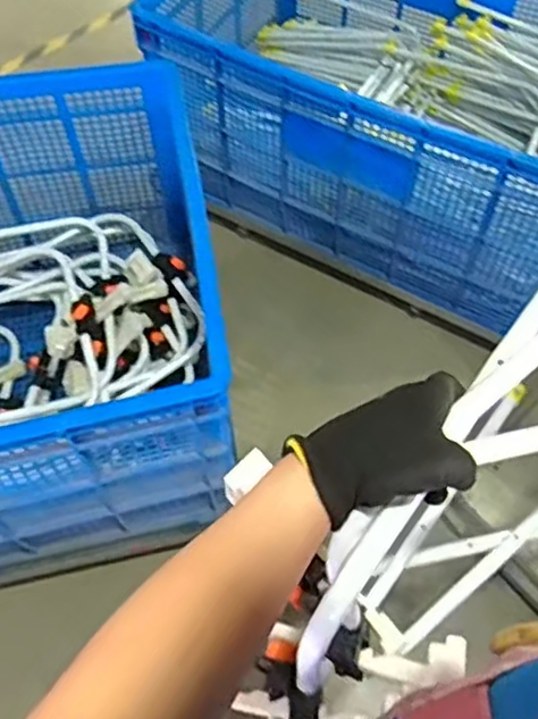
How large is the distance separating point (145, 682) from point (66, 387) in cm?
120.5

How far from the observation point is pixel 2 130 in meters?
1.32

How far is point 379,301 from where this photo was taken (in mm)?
1814

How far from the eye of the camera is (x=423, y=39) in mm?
1807

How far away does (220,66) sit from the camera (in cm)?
138.5

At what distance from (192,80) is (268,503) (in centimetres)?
128.7

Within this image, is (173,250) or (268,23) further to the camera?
(268,23)

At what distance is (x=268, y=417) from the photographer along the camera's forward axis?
5.498 ft

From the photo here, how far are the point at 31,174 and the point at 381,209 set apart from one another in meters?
0.77

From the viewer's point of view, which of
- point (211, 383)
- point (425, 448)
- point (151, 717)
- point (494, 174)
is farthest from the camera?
point (494, 174)

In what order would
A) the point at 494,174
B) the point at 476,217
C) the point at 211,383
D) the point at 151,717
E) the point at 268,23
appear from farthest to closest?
the point at 268,23, the point at 476,217, the point at 494,174, the point at 211,383, the point at 151,717

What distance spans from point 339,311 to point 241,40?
2.924 ft

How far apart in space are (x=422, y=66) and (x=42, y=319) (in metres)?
1.21

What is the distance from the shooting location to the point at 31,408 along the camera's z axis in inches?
54.37

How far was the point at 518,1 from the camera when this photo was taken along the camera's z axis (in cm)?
171.4

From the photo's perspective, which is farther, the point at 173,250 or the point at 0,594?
the point at 173,250

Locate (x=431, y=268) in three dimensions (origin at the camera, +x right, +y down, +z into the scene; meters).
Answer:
(0.393, -0.219, 1.640)

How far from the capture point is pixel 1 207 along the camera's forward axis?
1521 millimetres

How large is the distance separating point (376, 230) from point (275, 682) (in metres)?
1.19

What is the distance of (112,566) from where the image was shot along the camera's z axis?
56.78 inches

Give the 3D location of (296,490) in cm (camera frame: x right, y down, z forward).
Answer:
(1.6, 6.6, 39.7)

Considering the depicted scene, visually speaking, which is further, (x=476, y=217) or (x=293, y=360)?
(x=293, y=360)

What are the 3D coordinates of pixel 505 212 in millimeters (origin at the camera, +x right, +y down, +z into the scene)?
(476, -291, 1338)
